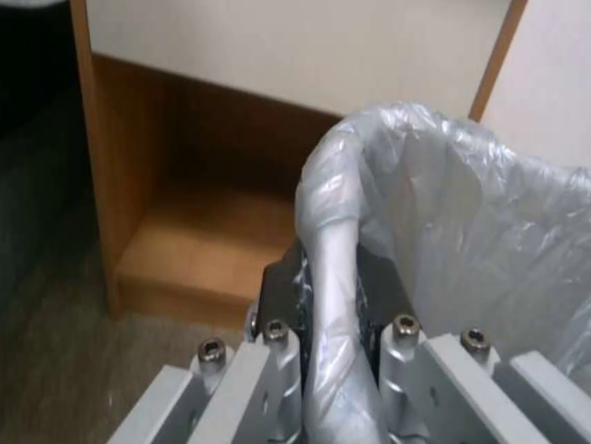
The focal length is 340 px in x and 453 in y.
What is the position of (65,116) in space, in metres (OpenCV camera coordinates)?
(-0.357, -0.122, 0.519)

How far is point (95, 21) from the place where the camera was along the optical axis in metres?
0.30

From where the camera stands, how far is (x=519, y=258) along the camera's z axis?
6.96 inches

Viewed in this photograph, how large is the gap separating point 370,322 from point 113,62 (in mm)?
364

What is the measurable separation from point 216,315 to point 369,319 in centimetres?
41.1

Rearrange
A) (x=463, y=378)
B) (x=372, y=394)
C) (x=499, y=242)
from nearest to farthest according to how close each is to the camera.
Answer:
(x=463, y=378), (x=372, y=394), (x=499, y=242)

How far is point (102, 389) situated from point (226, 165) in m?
0.35

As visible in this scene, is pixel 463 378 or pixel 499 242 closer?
pixel 463 378

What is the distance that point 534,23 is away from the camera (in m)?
0.60

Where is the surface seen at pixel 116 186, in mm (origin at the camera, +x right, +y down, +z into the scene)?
(-214, -32, 402)

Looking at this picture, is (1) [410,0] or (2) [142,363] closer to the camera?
(1) [410,0]

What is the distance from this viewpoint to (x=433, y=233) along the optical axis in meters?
0.18

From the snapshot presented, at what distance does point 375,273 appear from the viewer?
119 millimetres

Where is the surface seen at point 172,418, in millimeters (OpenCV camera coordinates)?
(-29, 35, 78)

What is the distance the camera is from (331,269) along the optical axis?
116mm

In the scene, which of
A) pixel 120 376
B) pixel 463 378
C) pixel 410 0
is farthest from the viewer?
pixel 120 376

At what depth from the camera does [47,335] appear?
0.43 m

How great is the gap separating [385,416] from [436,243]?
0.333 feet

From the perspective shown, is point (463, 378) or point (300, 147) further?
point (300, 147)

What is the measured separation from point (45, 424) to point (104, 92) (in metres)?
0.28

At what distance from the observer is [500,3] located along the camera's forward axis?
29.0cm

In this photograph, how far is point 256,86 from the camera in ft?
1.07

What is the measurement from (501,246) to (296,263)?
118mm
